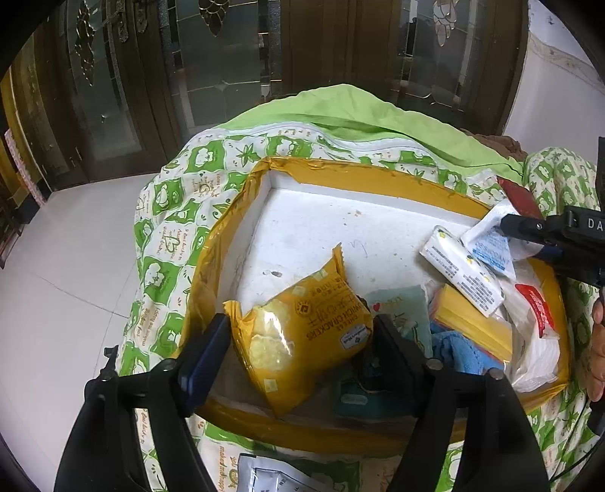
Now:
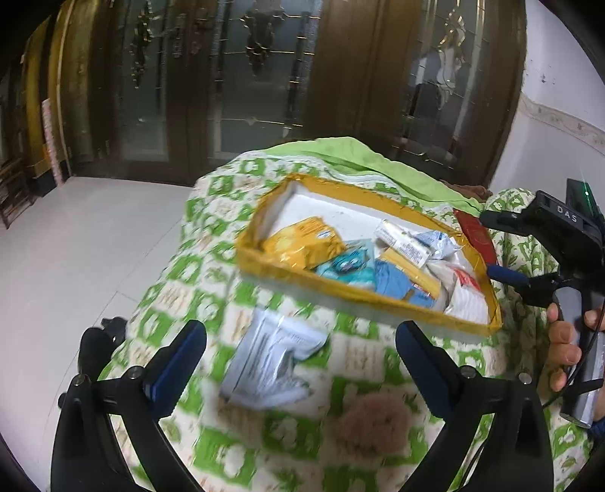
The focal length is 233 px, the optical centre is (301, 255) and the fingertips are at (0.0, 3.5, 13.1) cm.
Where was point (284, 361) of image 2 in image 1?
out of view
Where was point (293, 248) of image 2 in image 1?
[286, 369]
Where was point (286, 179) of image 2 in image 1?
[257, 174]
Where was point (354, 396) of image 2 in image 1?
out of view
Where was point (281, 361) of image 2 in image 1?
out of view
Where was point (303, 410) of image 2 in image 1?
out of view
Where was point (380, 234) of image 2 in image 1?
[431, 256]
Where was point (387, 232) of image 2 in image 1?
[443, 254]
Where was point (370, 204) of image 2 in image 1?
[402, 193]
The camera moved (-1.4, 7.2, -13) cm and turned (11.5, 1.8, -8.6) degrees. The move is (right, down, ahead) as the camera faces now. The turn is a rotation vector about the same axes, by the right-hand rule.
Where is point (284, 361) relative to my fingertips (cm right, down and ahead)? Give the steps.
Match in image 1: out of view, so can't triangulate
Estimated depth ≈ 15.8 cm
Right of the camera ≈ -1.3 cm
Down from the camera ≈ 7.8 cm
From the fingertips = (right, down, depth) − fingertips = (-1.3, 7.8, 15.8) − (0.0, 3.5, 13.1) = (-1.3, 4.3, 2.7) cm
Between the fingers? no
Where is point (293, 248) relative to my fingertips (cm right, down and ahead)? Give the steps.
Match in image 1: (286, 369)
Lens distortion: small
Without the rotation = (286, 369) rotated by (-11.5, -1.8, 8.6) degrees = (253, 430)
Parallax in y = 430 − 248 = 182 px
Pixels from centre = 430 − 255 = 175 px
Depth = (focal length × move down − pixels from centre × move ahead) ÷ parallax = (233 × 7.2 − 175 × (-13)) ÷ 182 = (1677.6 − (-2275)) ÷ 182 = 3952.6 ÷ 182 = 21.7 cm
Right of the camera = (x − centre x) × depth ÷ focal length = (293 − 301) × 21.7 ÷ 233 = -0.7 cm
Down from the camera = (y − centre y) × depth ÷ focal length = (248 − 255) × 21.7 ÷ 233 = -0.7 cm
From the fingertips = (right, down, depth) − fingertips = (-0.7, -0.7, 21.7) − (0.0, 3.5, 13.1) = (-0.7, -4.2, 8.6) cm
Between the fingers? no
